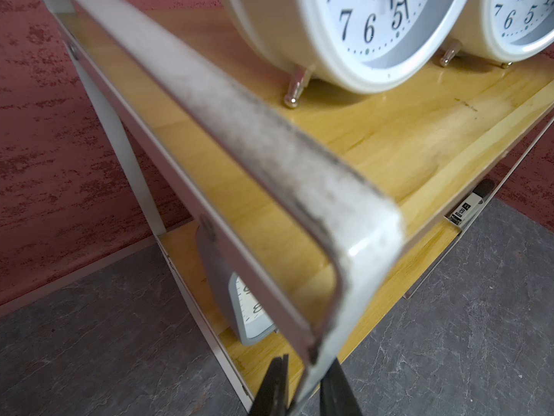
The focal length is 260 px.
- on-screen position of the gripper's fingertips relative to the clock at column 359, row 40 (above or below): below
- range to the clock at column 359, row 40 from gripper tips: 0.11 m
